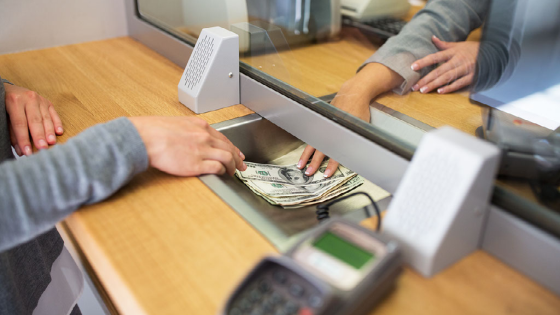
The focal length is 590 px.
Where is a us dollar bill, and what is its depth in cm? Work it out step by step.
Pixel: (290, 174)
Edges: (236, 173), (355, 173)
Span in pixels = 355 - 236 = 119 px
Actual span ~ 16.7 cm
Distance = focal length * actual span / span in pixels = 590 * 16.7 / 119 = 82.8 cm
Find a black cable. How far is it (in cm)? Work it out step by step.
Pixel: (326, 206)
Edges: (317, 208), (378, 209)
Span in pixels = sqrt((378 - 317)**2 + (209 - 208)**2) = 61 px
Actual span ~ 7.6 cm
Distance = focal length * actual span / span in pixels = 590 * 7.6 / 61 = 73.5 cm
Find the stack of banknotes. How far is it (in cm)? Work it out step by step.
Pixel: (297, 184)
Edges: (237, 176), (359, 185)
Span in pixels = sqrt((359 - 237)**2 + (185 - 176)**2) = 122 px
Actual span ~ 16.6 cm
Distance = focal length * actual span / span in pixels = 590 * 16.6 / 122 = 80.3 cm
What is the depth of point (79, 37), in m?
1.13
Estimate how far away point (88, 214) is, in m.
0.64
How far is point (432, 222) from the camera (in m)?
0.56
